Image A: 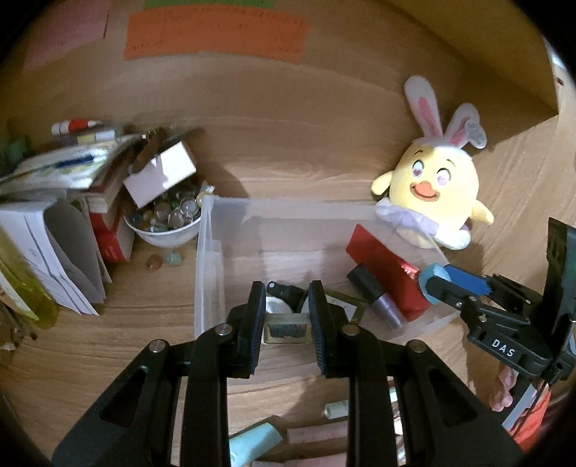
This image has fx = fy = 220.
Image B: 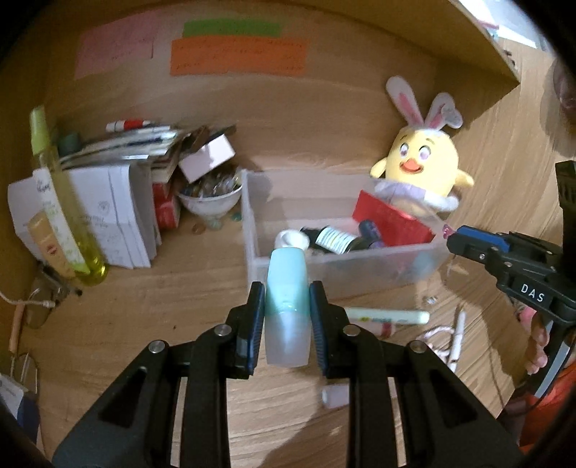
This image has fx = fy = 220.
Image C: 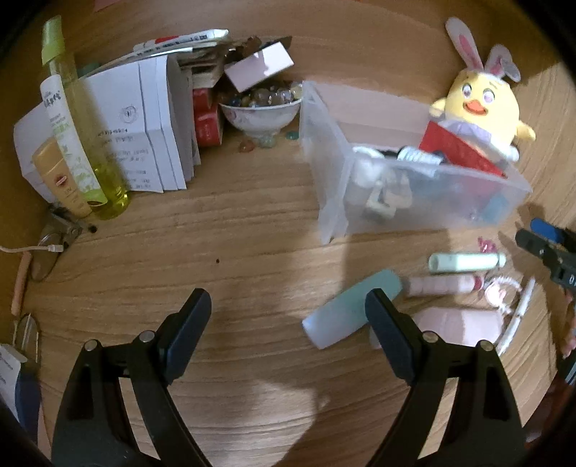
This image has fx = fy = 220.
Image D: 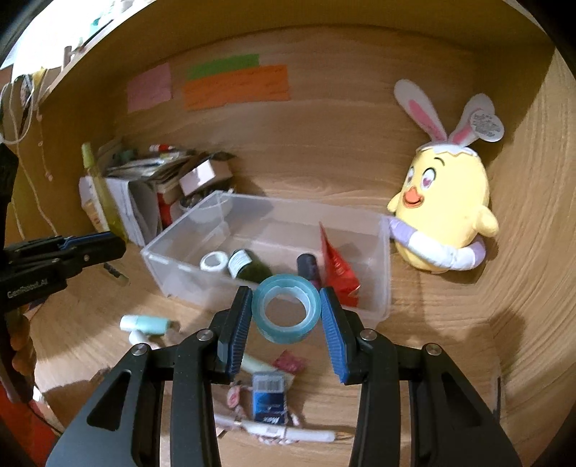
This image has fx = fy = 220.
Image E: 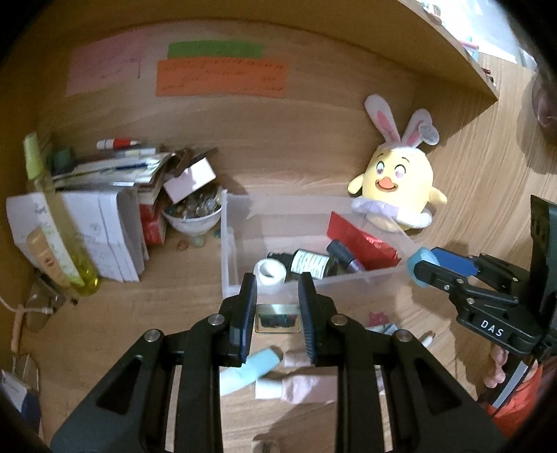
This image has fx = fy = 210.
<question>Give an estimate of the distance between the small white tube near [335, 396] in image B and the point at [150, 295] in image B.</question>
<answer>About 21.3 cm.</answer>
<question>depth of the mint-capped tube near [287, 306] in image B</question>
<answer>About 10.8 cm.</answer>
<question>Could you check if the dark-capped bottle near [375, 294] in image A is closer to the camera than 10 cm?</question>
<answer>No.</answer>
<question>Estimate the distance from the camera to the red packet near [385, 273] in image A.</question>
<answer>About 23.6 cm.</answer>
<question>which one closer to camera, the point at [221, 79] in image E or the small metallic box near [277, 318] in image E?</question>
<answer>The small metallic box near [277, 318] in image E.</answer>
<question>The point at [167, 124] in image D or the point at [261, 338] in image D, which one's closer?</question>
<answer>The point at [261, 338] in image D.</answer>
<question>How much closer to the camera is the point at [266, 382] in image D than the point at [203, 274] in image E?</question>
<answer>11.6 cm.</answer>
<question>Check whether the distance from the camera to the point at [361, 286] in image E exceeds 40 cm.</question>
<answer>No.</answer>
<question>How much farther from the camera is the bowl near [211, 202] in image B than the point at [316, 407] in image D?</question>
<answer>12.1 cm.</answer>
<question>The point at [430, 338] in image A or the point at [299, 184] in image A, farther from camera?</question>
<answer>The point at [299, 184] in image A.</answer>
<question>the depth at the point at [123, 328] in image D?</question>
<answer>About 20.6 cm.</answer>
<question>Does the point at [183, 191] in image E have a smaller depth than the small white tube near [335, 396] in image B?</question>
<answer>No.</answer>
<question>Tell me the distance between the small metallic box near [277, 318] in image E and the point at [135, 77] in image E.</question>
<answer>About 36.6 cm.</answer>
